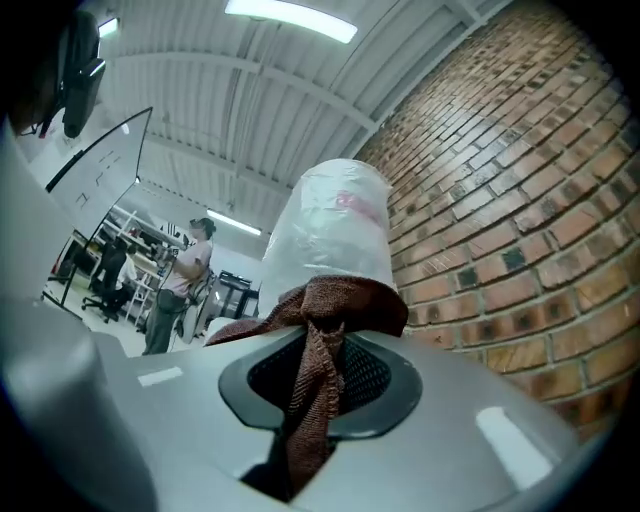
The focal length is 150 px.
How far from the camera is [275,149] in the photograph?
1.851 meters

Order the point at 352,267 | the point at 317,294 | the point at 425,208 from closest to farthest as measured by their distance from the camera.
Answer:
the point at 317,294 < the point at 352,267 < the point at 425,208

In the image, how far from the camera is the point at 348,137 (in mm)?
1581

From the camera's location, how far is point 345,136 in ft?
5.178

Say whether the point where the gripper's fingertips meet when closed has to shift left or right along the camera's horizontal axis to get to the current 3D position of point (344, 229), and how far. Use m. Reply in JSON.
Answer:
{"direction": "right", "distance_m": 0.042}

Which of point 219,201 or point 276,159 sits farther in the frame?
point 219,201

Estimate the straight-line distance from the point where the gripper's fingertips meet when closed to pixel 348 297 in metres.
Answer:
0.036

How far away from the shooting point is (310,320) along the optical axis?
0.091 meters

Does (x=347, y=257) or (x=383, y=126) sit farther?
(x=383, y=126)

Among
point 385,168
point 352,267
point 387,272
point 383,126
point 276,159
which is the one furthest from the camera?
point 276,159

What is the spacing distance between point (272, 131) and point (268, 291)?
223.1 centimetres

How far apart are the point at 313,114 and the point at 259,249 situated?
3286mm

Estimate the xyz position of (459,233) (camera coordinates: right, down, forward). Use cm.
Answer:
(35.3, -4.8, 30.8)

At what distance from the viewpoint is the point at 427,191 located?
0.448 meters

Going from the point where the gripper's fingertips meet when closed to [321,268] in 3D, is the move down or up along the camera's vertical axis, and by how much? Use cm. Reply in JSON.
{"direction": "up", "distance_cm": 3.1}

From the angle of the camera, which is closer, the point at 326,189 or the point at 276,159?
the point at 326,189

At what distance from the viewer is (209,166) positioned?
2.054m

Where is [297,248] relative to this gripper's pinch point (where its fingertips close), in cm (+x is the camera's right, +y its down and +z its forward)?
(-3.0, -5.8, 11.6)

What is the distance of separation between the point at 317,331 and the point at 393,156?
960mm

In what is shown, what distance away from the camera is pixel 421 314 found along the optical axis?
331 mm

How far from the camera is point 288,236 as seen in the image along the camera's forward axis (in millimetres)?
252

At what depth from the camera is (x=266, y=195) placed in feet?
8.358

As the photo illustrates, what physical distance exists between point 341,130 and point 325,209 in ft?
6.211

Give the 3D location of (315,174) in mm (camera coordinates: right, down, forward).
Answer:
(-17, -190, 345)

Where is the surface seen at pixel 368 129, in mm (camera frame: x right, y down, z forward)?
(490, -1310, 1313)

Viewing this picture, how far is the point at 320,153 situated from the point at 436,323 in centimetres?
217.7

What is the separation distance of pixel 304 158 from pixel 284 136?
408mm
